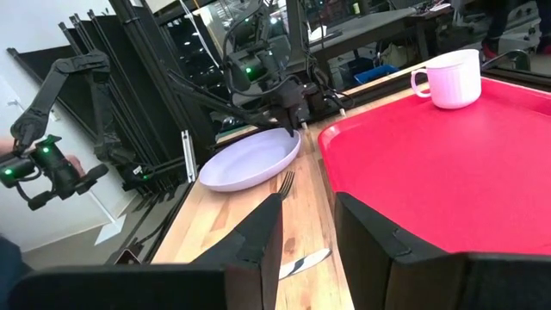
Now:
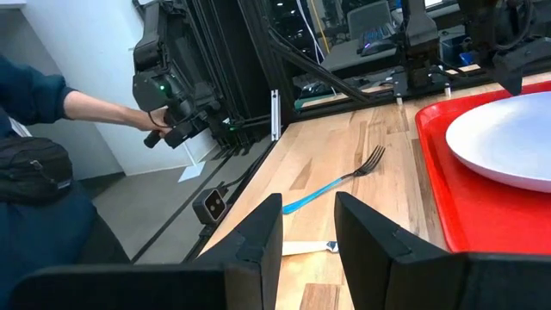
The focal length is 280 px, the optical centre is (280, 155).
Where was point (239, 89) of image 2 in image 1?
[154, 132]
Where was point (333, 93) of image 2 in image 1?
[245, 125]
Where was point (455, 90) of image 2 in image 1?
[349, 110]
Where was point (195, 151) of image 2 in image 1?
[113, 206]
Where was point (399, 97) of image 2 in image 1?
[303, 122]
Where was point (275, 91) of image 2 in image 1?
[185, 132]
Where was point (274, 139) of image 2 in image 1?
[191, 180]
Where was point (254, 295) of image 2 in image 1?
on the gripper
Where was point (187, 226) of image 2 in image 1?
hidden
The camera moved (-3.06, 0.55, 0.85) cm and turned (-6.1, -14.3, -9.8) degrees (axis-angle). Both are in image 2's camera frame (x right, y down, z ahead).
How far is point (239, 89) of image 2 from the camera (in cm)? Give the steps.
Match in image 1: (154, 132)
Lens distortion: small
Corrected for the turn = (154, 132) rotated by (6.1, 14.3, 9.8) degrees = (237, 90)
Parallax in x = 237 − 239 = -2 px, too small to triangulate
Depth by eye ≈ 315.1 cm
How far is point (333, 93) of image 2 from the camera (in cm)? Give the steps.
Match in image 1: (245, 125)
Lens distortion: small
Corrected for the turn = (245, 125) rotated by (6.1, 14.3, 9.8) degrees = (323, 95)
Parallax in x = 323 − 333 = -10 px
Pixels from centre = 323 − 280 = 43 px
Depth = (focal length × move right − pixels from centre × move ahead) ÷ parallax = (280 × (-3.06) − 43 × 0.85) ÷ (-10) = (-856.8 − 36.55) ÷ (-10) = -893.35 ÷ (-10) = 89.3 cm
